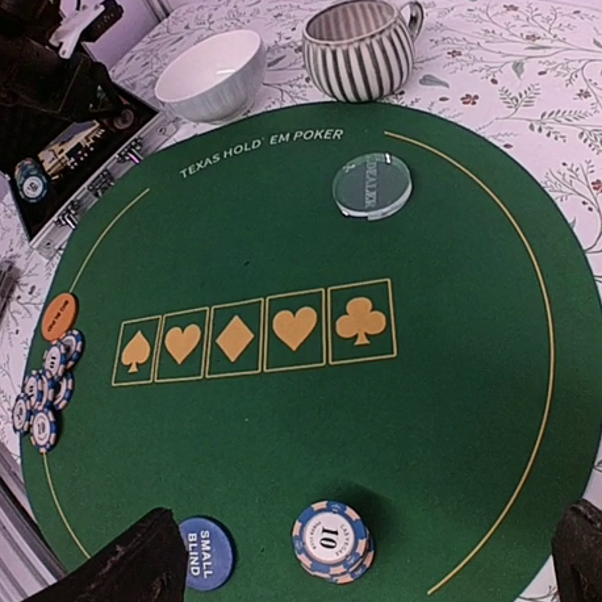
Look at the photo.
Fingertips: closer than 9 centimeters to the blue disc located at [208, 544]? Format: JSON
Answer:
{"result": false}
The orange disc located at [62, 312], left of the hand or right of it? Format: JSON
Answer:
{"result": "left"}
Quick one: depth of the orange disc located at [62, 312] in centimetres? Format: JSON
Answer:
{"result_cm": 35.6}
